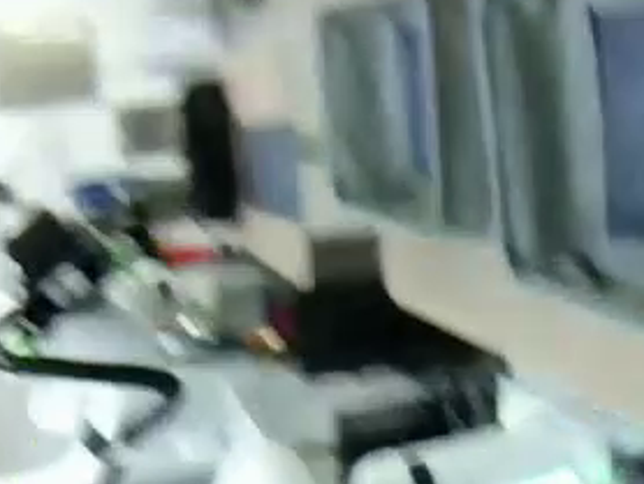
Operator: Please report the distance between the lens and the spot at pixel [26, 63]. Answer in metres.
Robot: about 5.783 m
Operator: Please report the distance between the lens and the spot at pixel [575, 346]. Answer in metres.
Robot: about 0.662 m
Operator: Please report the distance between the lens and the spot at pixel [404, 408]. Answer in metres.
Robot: about 2.925 m
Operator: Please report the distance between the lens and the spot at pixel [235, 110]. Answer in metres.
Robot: about 2.396 m
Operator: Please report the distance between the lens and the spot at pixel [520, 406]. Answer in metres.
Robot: about 1.044 m
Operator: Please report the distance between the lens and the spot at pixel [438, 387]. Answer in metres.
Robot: about 2.882 m
